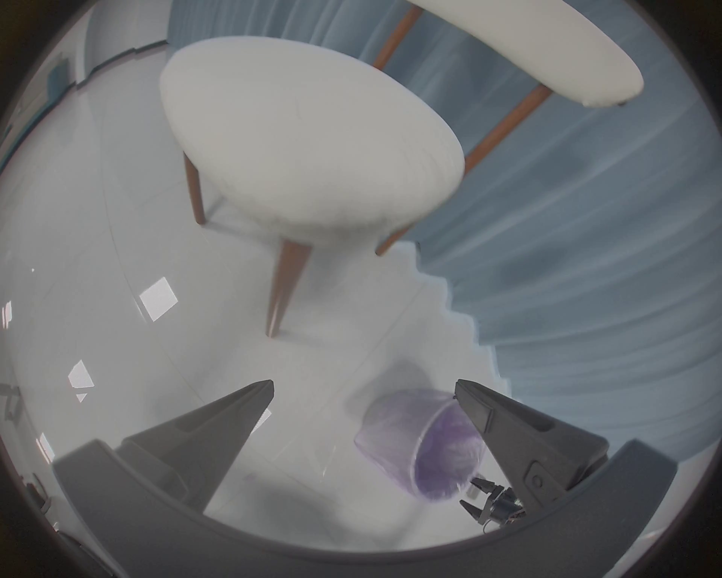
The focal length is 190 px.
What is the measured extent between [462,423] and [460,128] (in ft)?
2.376

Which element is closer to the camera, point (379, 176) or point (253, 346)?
point (379, 176)

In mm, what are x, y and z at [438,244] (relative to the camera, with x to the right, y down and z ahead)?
(261, -153, 623)

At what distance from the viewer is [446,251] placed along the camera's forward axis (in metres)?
0.585

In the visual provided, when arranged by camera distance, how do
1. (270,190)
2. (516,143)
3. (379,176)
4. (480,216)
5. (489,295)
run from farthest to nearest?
(489,295), (480,216), (516,143), (379,176), (270,190)

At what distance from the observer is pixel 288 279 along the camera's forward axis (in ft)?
0.595

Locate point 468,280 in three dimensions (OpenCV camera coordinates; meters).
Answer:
(0.395, -0.034, 0.662)

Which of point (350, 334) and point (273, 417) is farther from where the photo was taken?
point (350, 334)

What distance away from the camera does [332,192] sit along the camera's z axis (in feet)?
0.292

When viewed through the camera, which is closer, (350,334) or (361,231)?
(361,231)

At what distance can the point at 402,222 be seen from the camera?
124 mm

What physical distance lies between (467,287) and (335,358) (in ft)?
1.703

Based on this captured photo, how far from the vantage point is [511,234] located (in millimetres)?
433

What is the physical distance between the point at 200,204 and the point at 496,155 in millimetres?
707

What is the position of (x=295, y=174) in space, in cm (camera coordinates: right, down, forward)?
(-3.1, -5.5, 8.2)

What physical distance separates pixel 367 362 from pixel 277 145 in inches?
20.76

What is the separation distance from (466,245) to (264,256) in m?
0.569

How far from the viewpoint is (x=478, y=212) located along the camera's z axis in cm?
49.0

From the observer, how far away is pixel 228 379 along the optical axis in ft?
1.205

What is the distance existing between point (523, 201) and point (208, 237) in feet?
2.654

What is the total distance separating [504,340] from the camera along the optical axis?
2.043ft

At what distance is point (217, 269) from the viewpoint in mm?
424

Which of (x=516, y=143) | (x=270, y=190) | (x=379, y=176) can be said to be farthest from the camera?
(x=516, y=143)
